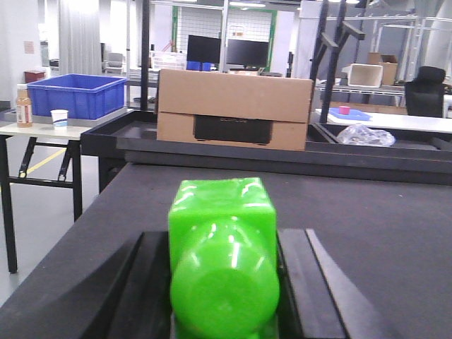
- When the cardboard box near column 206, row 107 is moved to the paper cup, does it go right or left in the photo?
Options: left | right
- left
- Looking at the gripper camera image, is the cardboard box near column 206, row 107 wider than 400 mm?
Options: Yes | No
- No
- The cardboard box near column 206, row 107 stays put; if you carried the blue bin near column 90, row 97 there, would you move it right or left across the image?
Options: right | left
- right
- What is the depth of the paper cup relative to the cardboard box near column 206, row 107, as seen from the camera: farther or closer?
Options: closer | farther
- farther
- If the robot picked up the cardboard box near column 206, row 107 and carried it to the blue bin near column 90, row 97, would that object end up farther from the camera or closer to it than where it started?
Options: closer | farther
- farther
